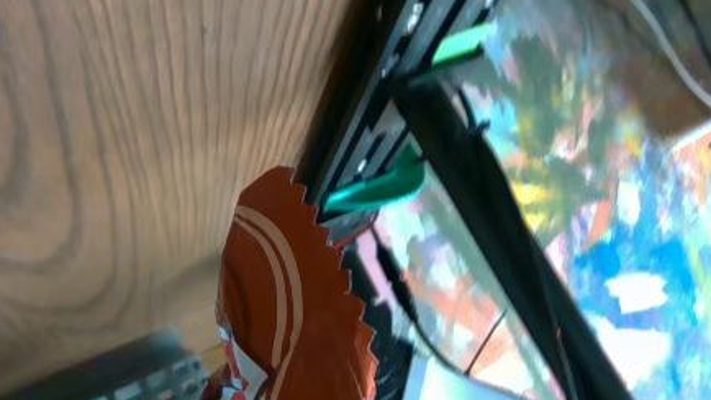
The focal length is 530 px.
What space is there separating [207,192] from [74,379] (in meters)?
0.37

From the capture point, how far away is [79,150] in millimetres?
208

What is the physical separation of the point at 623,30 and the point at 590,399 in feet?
4.87

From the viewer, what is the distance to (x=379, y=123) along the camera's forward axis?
0.909ft

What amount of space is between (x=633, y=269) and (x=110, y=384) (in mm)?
1127

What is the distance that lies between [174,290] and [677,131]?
1.32 meters

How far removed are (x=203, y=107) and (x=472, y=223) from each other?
0.13 metres

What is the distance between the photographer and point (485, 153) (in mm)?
256

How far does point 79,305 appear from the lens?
375 mm

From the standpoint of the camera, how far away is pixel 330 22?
22.0 cm

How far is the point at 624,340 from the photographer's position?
117.3cm

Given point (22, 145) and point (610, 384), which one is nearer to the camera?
point (22, 145)

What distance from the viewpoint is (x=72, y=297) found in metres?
0.35

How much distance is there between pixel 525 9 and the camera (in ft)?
4.83

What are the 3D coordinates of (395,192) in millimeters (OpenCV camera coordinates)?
(27, -5, 378)

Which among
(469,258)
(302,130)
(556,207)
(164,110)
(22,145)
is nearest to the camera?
(22,145)

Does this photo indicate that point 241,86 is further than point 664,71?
No

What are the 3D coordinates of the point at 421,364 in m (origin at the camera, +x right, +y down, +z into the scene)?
(0.055, 0.139, 0.446)

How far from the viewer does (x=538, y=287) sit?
0.24m

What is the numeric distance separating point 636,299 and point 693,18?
661mm

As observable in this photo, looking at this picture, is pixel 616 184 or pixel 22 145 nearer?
pixel 22 145

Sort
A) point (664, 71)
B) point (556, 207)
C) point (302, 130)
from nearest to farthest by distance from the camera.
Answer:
1. point (302, 130)
2. point (556, 207)
3. point (664, 71)

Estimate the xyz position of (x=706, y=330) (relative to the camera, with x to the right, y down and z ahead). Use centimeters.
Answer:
(76.7, 28.8, 122.5)
